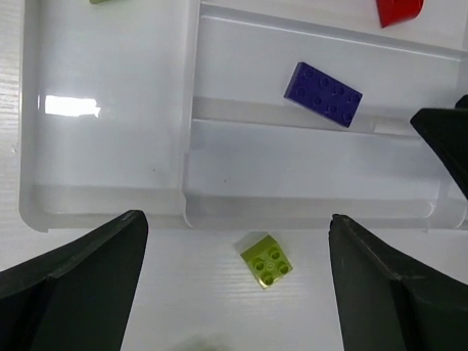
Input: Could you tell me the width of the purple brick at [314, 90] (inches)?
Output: roughly 1.2in
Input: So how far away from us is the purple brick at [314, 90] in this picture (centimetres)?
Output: Approximately 32.9cm.
